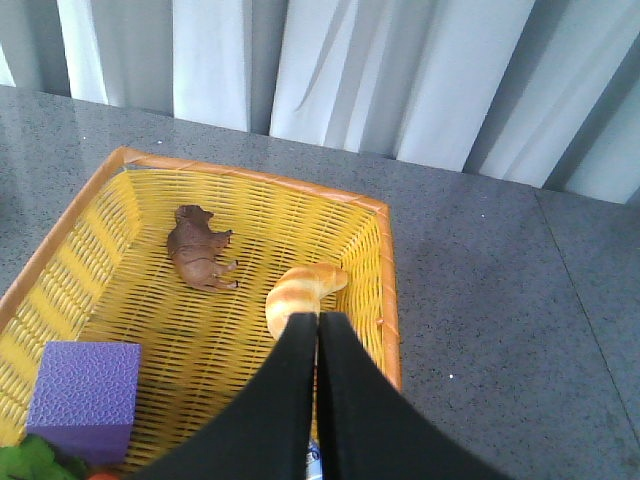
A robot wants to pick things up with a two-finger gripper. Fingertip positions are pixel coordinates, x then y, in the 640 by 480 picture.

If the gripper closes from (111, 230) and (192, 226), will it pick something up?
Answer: No

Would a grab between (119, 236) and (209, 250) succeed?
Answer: No

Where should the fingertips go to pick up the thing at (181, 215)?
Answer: [[151, 248], [241, 259]]

